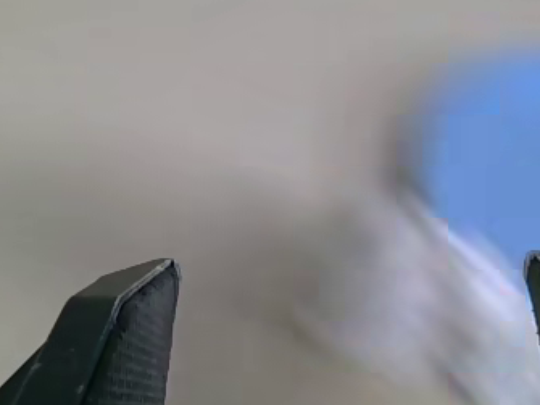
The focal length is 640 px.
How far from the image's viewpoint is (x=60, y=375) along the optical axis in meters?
0.066

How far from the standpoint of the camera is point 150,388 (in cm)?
8.4

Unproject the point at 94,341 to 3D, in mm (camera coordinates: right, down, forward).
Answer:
(-19, 15, 70)

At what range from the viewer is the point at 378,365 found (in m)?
0.195

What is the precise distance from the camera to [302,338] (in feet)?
0.639

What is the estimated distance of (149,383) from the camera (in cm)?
8.4

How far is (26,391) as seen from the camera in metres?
0.065

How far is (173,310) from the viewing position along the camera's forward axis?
3.87 inches

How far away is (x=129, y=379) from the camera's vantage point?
75mm

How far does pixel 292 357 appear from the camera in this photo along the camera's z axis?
188 millimetres
